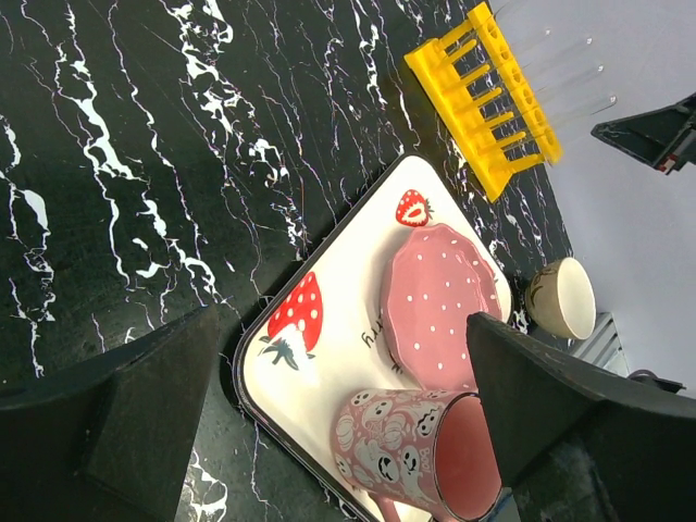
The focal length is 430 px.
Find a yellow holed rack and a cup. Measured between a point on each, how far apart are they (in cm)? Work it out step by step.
Yellow holed rack: at (431, 62), depth ≈ 56.5 cm
Cup: at (559, 296), depth ≈ 56.5 cm
Difference in the image plane ≈ 35.7 cm
Depth difference = 56.5 - 56.5 = 0.0 cm
Straight-line distance = √(difference in the image plane² + depth difference²) = √(35.7² + 0.0²) = 35.7 cm
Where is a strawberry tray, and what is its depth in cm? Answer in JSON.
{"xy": [315, 348], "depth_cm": 37.6}
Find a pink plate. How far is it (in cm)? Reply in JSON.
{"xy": [438, 280], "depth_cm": 48.7}
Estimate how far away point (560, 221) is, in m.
0.765
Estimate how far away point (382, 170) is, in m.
0.483
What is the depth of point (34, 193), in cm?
26.8
